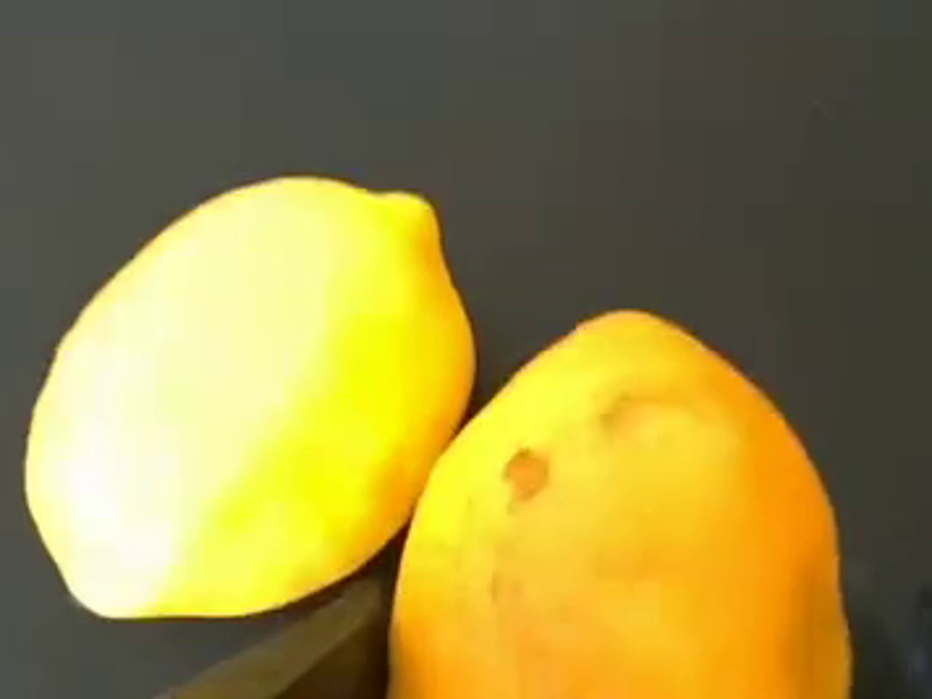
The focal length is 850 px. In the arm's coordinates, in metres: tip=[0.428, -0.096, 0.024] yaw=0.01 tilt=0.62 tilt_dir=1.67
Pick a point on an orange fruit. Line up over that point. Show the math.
Orange fruit: at (616, 624)
Going straight down, the gripper lands at: (661, 621)
Error right in the picture ≈ -0.005 m
Error up in the picture ≈ -0.003 m
Picture right, in the arm's axes = (cos(yaw), sin(yaw)) = (cos(0.01), sin(0.01)) = (1.000, 0.010)
Picture up, in the arm's axes = (-sin(yaw), cos(yaw)) = (-0.010, 1.000)
Move = error right × picture right + error up × picture up = -0.005 × (1.000, 0.010) + (-0.003) × (-0.010, 1.000) = (-0.005, -0.003) m
Target = tip + move = (0.428, -0.096) + (-0.005, -0.003) = (0.423, -0.099) m
Distance to move = √((-0.005)² + (-0.003)²) = 0.006 m
Lined up already (within 0.02 m)? 0.006 < 0.02, so yes
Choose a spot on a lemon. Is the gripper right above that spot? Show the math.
Lemon: at (250, 388)
Going straight down, the gripper lands at: (661, 621)
Error right in the picture ≈ -0.048 m
Error up in the picture ≈ 0.025 m
Picture right, in the arm's axes = (cos(yaw), sin(yaw)) = (cos(0.01), sin(0.01)) = (1.000, 0.010)
Picture up, in the arm's axes = (-sin(yaw), cos(yaw)) = (-0.010, 1.000)
Move = error right × picture right + error up × picture up = -0.048 × (1.000, 0.010) + 0.025 × (-0.010, 1.000) = (-0.048, 0.025) m
Target = tip + move = (0.428, -0.096) + (-0.048, 0.025) = (0.380, -0.071) m
Distance to move = √((-0.048)² + 0.025²) = 0.054 m
Lined up (within 0.02 m)? 0.054 ≥ 0.02, so no
